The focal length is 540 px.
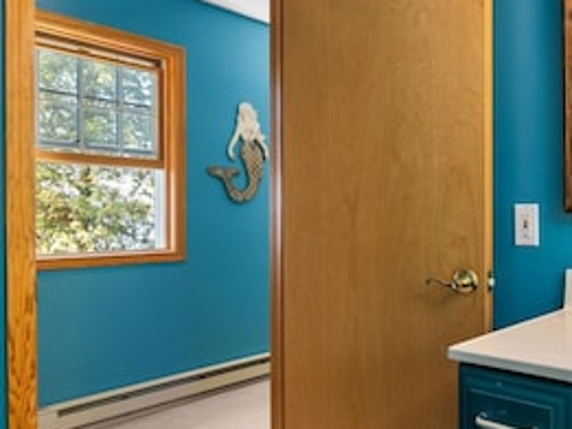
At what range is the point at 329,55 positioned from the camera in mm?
1734

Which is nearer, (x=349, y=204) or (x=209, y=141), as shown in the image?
(x=349, y=204)

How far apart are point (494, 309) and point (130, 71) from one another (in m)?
2.72

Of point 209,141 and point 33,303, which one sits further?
point 209,141

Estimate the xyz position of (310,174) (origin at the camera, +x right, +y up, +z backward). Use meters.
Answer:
(0.10, 0.13, -1.82)

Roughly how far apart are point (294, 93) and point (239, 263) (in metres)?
2.06

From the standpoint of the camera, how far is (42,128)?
323cm

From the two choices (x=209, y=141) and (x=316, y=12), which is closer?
(x=316, y=12)

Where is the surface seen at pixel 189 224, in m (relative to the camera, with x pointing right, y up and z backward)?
(-0.53, -0.06, -3.55)

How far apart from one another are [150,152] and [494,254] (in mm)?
2526

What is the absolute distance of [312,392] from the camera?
1.83m

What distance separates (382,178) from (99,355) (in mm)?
2219

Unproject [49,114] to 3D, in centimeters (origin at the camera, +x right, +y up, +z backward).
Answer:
(-117, 53, -326)

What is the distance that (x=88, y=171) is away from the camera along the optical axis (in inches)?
133

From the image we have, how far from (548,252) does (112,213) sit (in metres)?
2.66

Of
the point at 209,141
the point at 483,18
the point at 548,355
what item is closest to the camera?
the point at 548,355

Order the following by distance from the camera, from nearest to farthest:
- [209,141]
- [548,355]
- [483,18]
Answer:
[548,355]
[483,18]
[209,141]

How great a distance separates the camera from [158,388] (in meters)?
3.38

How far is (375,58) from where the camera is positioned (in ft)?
5.21

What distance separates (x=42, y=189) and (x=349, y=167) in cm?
209

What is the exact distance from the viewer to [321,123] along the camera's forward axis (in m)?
1.78

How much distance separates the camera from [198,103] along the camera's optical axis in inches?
141

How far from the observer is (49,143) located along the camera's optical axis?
3256 mm
